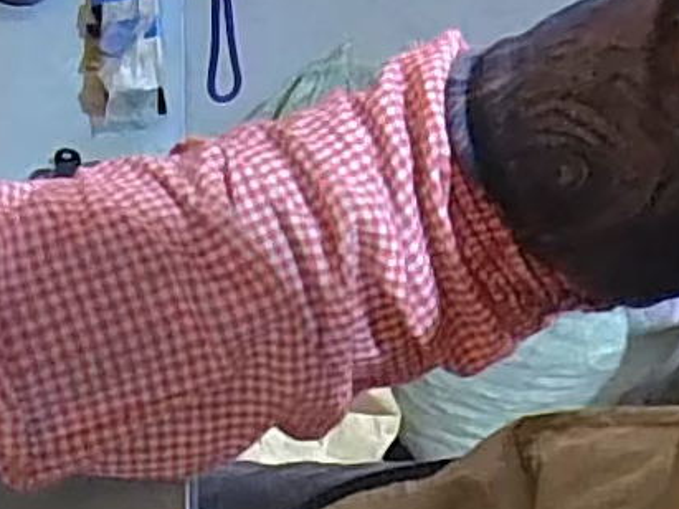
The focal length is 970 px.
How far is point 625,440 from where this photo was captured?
51.4cm

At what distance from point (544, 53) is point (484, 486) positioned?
0.873 feet

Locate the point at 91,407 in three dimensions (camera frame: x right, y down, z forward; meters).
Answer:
(-0.082, 0.051, 0.319)

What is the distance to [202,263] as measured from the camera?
1.058 ft

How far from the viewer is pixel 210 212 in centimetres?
32.4

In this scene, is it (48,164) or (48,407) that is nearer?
(48,407)

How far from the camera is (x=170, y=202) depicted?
33.1 cm

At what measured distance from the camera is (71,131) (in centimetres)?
45.4

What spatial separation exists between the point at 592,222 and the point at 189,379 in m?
0.139

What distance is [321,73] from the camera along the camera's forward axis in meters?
1.406

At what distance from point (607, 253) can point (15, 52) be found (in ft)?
1.048

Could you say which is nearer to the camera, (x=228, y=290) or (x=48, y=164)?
(x=228, y=290)

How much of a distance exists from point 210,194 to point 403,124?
0.237 ft

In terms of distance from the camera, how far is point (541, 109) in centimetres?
31.8

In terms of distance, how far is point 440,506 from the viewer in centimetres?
51.8

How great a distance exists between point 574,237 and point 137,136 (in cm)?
21.9

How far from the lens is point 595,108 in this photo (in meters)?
0.307

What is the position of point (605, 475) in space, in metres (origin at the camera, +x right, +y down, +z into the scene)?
(0.126, 0.105, 0.502)

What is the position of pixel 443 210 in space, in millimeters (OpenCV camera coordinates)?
(35, -15, 338)

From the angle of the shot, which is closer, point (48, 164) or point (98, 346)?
point (98, 346)

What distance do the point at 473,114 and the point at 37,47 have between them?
26.1 centimetres
